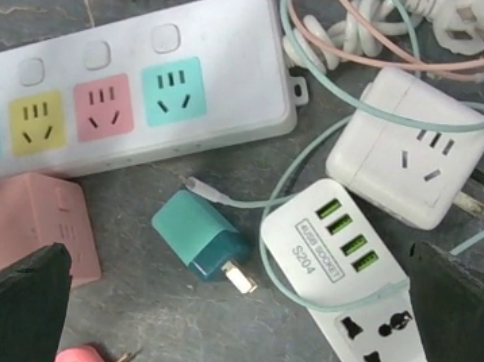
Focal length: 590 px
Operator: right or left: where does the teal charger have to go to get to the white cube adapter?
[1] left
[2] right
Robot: [2] right
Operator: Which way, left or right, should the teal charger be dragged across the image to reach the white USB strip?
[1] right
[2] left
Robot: [1] right
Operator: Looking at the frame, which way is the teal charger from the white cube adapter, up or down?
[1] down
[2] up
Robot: [1] down
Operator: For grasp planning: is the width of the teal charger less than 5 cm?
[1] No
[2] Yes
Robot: [2] Yes
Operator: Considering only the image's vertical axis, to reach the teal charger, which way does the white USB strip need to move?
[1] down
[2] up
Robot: [2] up
